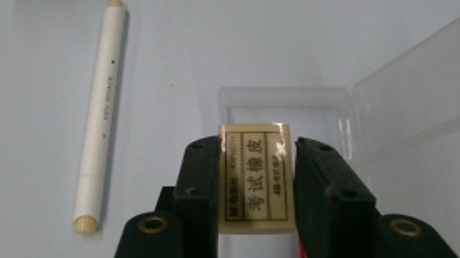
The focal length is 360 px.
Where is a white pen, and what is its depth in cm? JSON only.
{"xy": [100, 117], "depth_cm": 20.0}
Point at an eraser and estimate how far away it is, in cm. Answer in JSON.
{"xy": [255, 178], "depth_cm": 8.5}
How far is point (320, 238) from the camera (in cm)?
7.4
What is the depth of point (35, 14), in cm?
24.2
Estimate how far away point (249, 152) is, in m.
0.088
